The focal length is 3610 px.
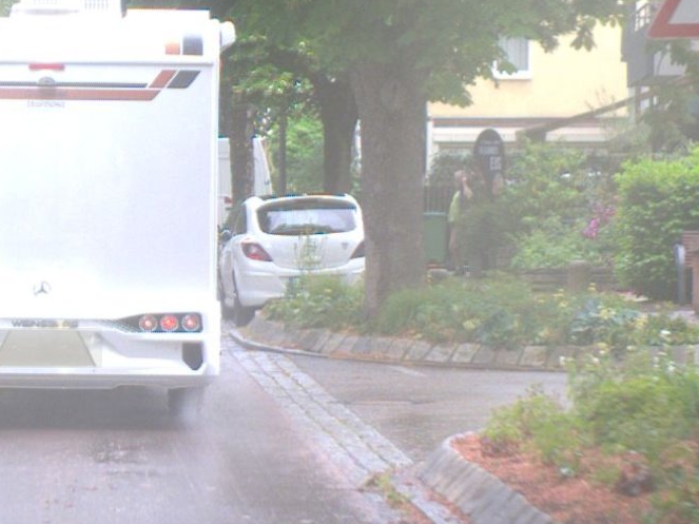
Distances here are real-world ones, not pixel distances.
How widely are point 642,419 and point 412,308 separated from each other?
15.6m

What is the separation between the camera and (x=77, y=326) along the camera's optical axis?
22267mm

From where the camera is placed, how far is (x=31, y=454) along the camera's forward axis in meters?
22.3

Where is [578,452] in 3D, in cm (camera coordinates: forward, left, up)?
(1685, -106, -88)

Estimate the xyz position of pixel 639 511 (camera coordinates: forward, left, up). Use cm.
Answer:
(1471, -117, -100)

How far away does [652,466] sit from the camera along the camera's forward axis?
54.4ft

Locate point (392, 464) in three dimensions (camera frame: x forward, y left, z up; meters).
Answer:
(20.58, -0.24, -1.14)

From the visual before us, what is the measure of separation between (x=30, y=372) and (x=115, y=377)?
0.53 meters

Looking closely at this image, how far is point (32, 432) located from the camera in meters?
22.4

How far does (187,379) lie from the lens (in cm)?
2241

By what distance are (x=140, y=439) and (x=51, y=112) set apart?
2095mm

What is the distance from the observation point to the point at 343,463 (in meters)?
20.3

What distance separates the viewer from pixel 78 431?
22467 mm

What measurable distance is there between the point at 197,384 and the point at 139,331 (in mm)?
486

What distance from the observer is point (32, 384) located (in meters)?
22.3

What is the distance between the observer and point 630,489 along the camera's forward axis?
1553 cm
